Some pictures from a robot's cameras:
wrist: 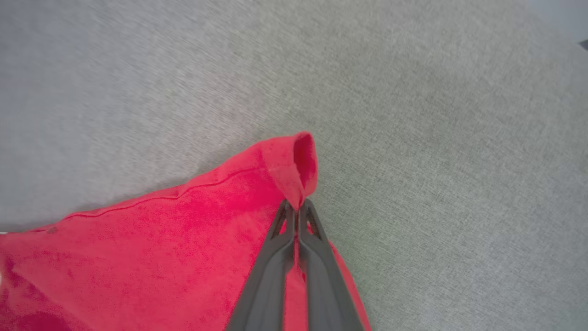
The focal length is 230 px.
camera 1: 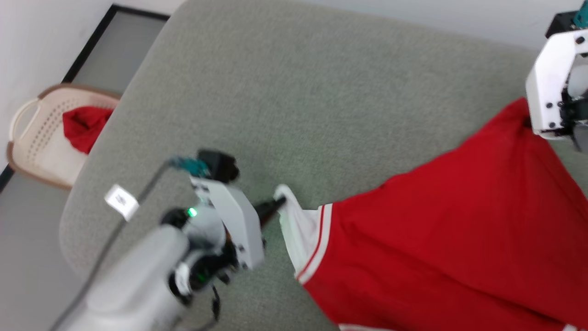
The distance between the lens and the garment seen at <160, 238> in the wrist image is six inches.
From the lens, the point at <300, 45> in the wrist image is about six inches away.
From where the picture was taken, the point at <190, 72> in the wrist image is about six inches away.
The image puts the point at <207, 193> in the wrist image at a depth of six inches.
